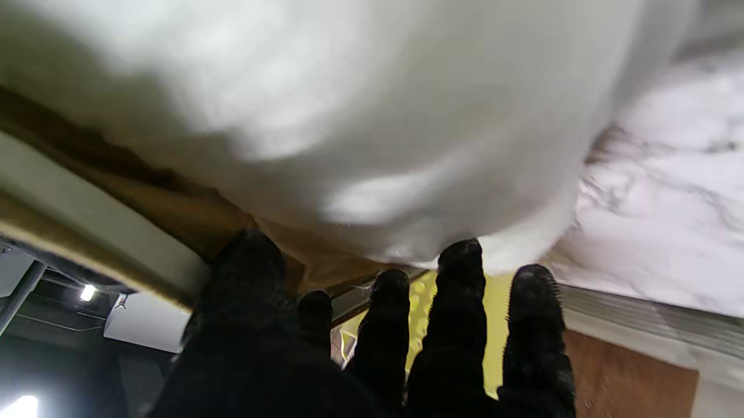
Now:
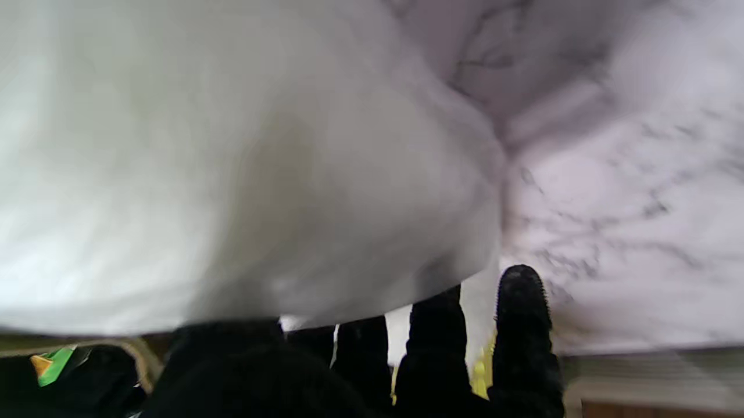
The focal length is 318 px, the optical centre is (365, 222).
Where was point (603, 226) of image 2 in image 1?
[654, 153]
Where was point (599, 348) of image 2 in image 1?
[584, 284]
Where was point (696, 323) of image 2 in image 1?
[689, 282]
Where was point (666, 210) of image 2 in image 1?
[734, 149]
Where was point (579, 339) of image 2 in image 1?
[568, 270]
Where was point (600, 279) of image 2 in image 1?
[618, 213]
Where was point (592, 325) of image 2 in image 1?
[587, 260]
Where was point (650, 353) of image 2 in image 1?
[628, 299]
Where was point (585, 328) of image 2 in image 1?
[579, 261]
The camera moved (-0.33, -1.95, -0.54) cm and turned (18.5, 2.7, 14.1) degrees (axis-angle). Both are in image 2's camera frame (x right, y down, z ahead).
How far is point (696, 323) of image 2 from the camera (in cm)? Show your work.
In image 1: (689, 282)
Lens distortion: too large to triangulate
Depth by eye ≈ 28.9 cm
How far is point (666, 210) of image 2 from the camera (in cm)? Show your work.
In image 1: (734, 149)
Lens distortion: too large to triangulate
Depth by eye ≈ 17.9 cm
